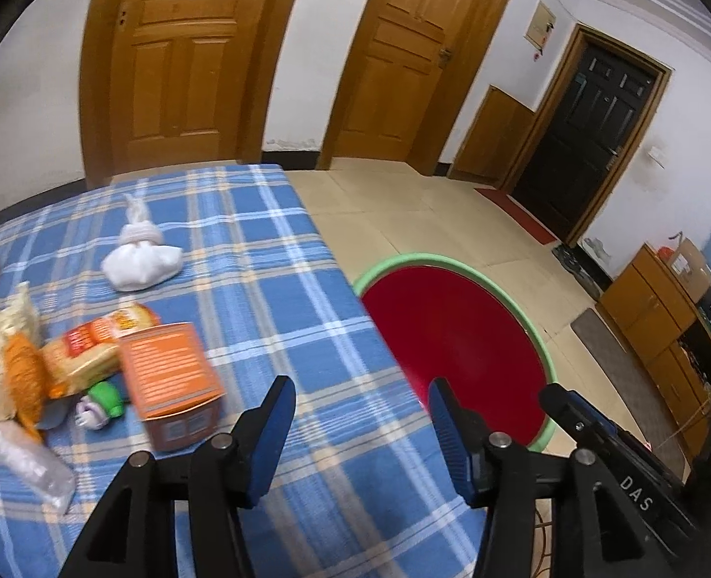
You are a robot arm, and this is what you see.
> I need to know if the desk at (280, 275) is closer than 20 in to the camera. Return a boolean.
True
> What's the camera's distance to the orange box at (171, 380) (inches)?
4.5 in
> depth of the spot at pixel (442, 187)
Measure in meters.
2.086 m
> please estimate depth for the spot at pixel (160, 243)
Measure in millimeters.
201 mm
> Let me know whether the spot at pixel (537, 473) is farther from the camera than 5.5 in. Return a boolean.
False
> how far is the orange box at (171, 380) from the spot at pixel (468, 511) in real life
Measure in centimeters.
18.5 cm
